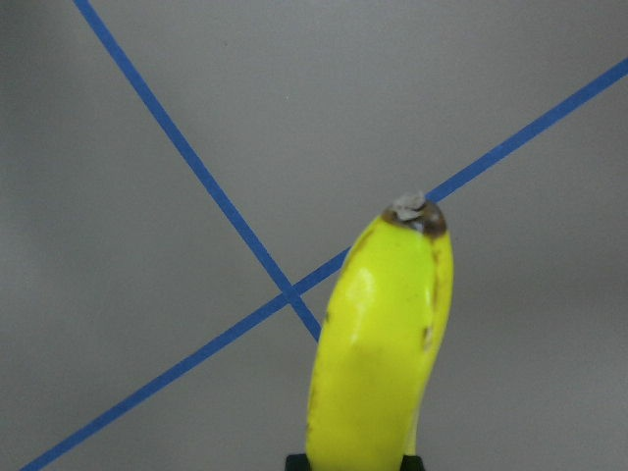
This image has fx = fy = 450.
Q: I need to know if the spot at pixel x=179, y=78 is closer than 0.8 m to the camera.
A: Yep
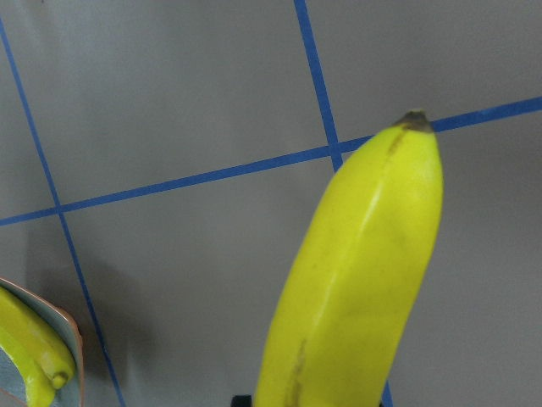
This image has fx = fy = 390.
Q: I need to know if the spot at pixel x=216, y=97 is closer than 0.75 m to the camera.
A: Yep
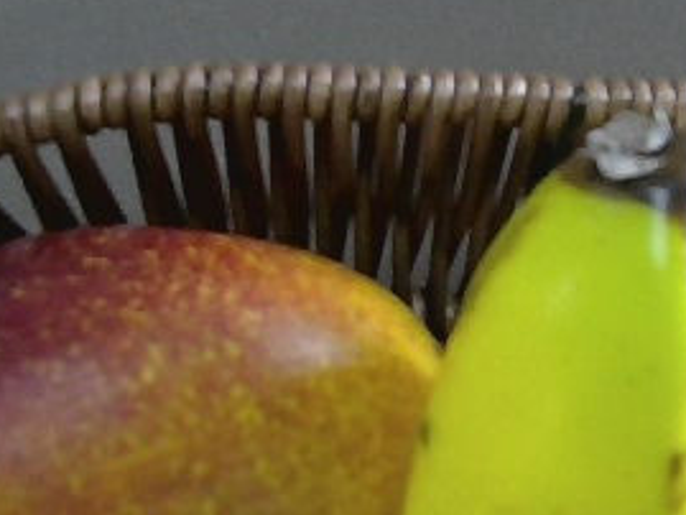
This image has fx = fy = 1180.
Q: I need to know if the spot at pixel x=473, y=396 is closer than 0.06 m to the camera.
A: Nope
